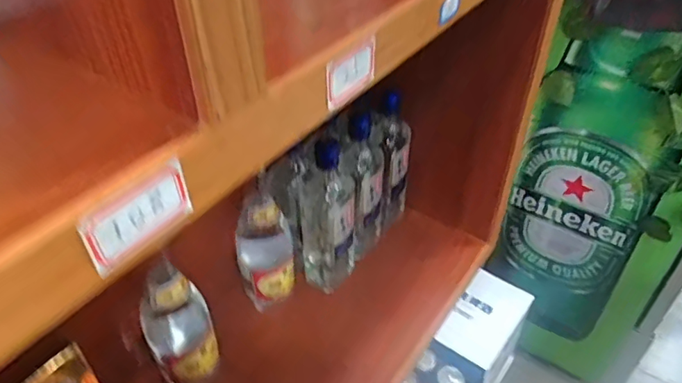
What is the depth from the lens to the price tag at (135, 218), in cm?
19.0
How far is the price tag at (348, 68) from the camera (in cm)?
27.3
